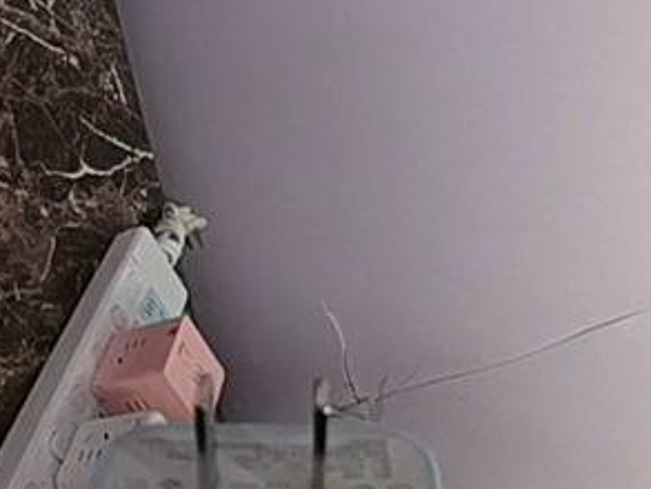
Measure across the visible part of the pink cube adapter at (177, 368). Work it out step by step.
Real size ≈ 8.6 cm
Opposite edges: (96, 368), (223, 368)
Size in pixels = 223 - 96 = 127 px
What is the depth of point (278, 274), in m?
0.763
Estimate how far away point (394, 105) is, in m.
0.739
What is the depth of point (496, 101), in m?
0.702
